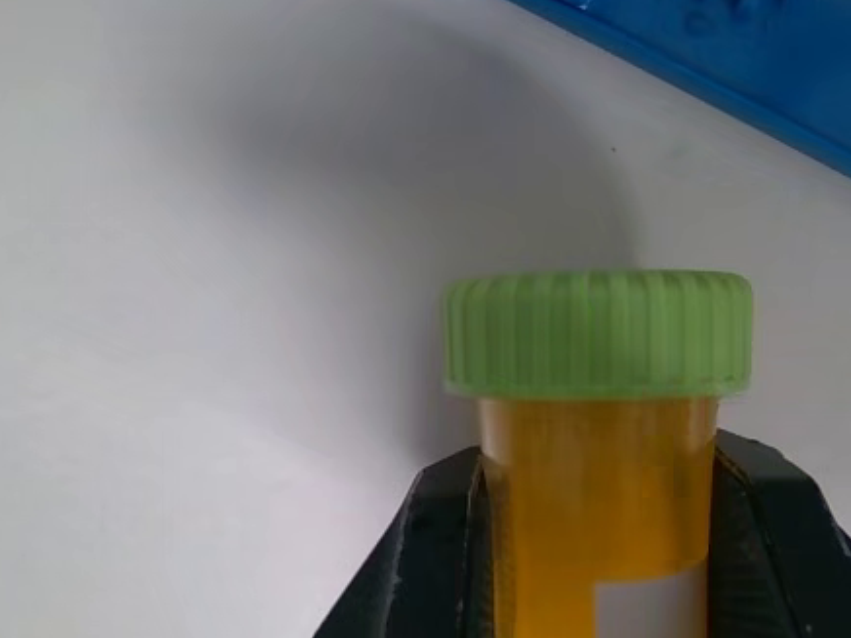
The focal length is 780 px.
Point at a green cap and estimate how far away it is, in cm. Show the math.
Pixel: (598, 334)
Endpoints: (445, 335), (750, 335)
Apparent span = 750 - 445 = 305 px
Real span ≈ 3.2 cm
Distance from the camera = focal length × real span / apparent span = 780 × 3.2 / 305 = 8.2 cm
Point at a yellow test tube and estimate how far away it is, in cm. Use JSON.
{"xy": [598, 373], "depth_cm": 7.6}
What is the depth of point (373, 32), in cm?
9.9
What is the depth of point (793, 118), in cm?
9.9
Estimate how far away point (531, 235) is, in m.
0.102
